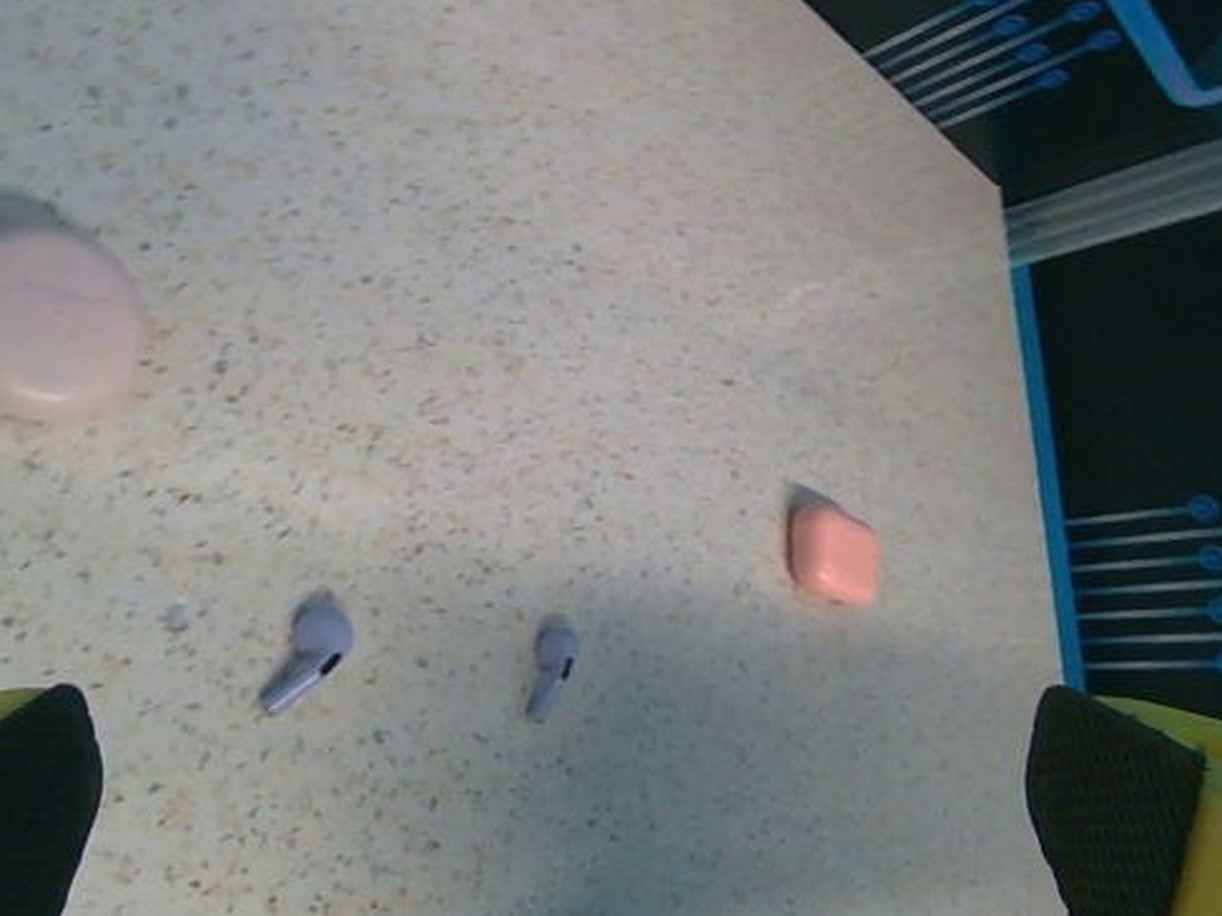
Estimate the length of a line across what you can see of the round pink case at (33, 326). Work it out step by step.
Actual size ≈ 4.5 cm
Edge pixels: (8, 413), (62, 233)
Size in the image = √((62 - 8)² + (413 - 233)²) = 188 px
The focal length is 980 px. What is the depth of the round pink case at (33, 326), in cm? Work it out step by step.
Distance = focal length · actual size / size in the image = 980 · 4.5 / 188 = 23.5 cm
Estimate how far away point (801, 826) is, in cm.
42.7
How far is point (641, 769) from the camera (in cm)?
36.5
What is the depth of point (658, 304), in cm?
43.7
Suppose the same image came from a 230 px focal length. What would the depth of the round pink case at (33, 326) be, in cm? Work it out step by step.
Distance = focal length · actual size / size in the image = 230 · 4.5 / 188 = 5.5 cm
